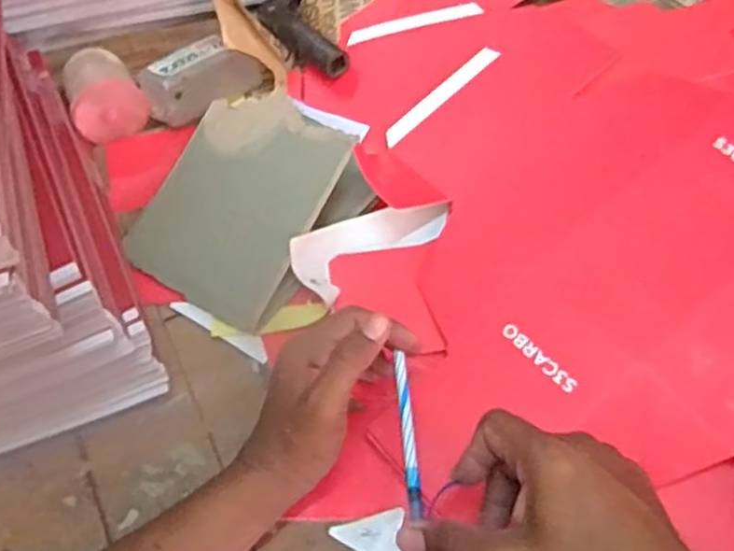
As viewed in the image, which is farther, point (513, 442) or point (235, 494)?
point (235, 494)

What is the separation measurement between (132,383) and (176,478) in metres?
0.071

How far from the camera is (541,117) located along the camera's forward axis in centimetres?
61.2

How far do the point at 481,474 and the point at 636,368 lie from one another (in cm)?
15.9

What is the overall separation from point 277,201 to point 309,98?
0.154m

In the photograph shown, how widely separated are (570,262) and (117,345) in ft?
1.061

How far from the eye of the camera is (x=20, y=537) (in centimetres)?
46.4

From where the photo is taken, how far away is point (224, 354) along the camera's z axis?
54.6 cm

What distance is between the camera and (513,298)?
54.6 centimetres

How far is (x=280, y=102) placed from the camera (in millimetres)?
604

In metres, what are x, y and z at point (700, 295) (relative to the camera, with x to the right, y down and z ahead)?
(0.231, 0.014, 0.514)

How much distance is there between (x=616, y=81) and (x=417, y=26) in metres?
0.189

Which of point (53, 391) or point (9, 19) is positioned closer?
point (53, 391)

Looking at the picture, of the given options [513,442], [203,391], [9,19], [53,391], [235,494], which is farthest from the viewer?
[9,19]

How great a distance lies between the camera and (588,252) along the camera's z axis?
54.9 centimetres

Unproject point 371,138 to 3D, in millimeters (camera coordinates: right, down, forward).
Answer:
(4, -118, 640)

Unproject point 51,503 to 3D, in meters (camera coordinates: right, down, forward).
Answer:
(-0.204, 0.148, 0.476)

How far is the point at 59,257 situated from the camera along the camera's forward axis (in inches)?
17.62

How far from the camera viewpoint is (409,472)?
0.423m

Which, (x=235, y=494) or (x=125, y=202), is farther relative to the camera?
(x=125, y=202)

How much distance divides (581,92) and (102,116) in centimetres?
41.4

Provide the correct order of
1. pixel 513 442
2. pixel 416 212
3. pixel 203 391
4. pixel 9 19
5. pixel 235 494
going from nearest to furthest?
pixel 513 442 < pixel 235 494 < pixel 203 391 < pixel 416 212 < pixel 9 19

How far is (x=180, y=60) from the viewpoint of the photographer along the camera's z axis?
2.199 feet
